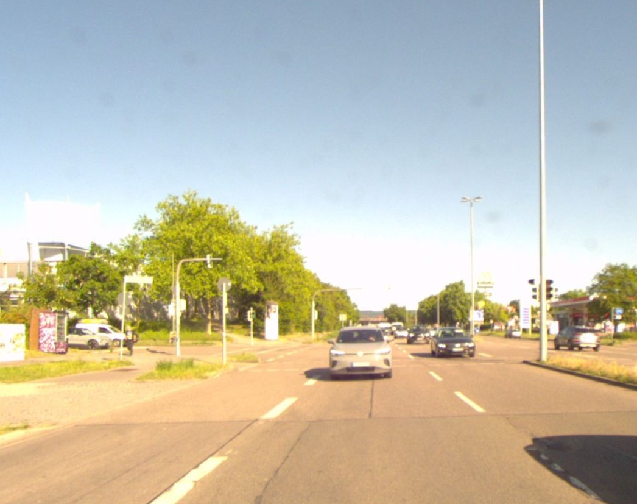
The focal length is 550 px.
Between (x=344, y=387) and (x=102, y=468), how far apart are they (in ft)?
29.3

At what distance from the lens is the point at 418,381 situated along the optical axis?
15.5 m

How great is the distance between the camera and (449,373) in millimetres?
17546

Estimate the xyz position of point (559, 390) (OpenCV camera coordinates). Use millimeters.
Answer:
(5793, 3274, 12389)

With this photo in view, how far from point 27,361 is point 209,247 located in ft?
116

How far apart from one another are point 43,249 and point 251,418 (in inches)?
2449

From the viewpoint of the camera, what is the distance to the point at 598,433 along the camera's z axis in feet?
24.5

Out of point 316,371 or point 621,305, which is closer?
point 316,371

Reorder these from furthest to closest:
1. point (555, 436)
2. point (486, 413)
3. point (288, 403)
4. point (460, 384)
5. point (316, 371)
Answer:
point (316, 371), point (460, 384), point (288, 403), point (486, 413), point (555, 436)

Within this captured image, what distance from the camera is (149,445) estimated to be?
325 inches

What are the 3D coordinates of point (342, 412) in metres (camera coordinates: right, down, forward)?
(0.50, 3.17, 10.58)

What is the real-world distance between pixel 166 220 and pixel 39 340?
4507cm

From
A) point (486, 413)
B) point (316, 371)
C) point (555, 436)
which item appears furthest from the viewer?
point (316, 371)

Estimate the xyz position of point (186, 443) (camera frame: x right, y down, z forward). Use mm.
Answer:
(-1954, 2896, 8248)

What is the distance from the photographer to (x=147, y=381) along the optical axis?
17.2 meters

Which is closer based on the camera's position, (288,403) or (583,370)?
(288,403)

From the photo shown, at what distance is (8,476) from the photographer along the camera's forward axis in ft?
22.2

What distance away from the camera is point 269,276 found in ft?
218

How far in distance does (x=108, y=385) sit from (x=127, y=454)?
8875mm

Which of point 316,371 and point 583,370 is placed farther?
point 316,371

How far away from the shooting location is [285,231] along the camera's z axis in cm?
7368

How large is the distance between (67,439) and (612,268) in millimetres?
60405

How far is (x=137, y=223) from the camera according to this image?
6954 centimetres
